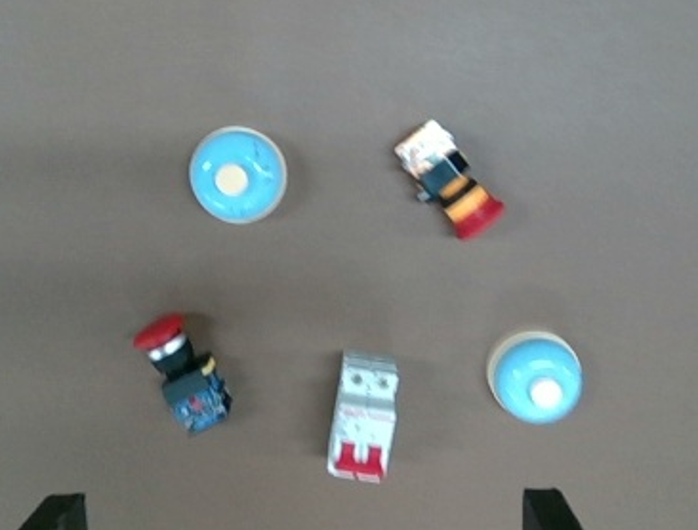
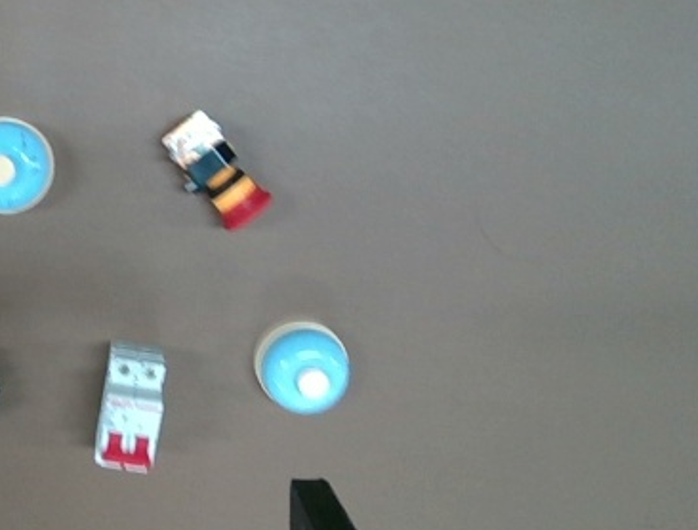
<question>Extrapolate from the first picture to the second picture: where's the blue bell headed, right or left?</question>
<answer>left</answer>
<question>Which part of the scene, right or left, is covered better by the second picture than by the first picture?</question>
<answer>right</answer>
